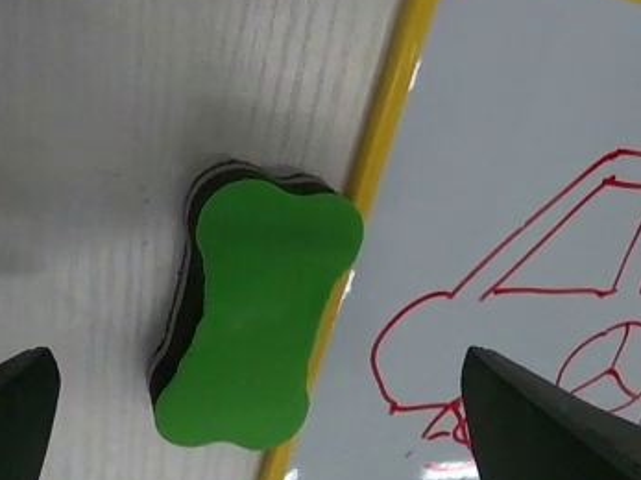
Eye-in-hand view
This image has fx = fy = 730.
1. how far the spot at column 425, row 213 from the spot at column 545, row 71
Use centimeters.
Around 4.9 cm.
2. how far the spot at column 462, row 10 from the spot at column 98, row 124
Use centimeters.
Around 9.4 cm.
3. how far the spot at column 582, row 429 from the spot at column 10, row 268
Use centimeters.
Around 13.7 cm.
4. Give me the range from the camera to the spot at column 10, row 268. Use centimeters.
Around 17.5 cm.
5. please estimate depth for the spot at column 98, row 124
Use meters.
Around 0.169 m.
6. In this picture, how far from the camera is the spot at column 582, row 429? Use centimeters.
Around 10.1 cm.
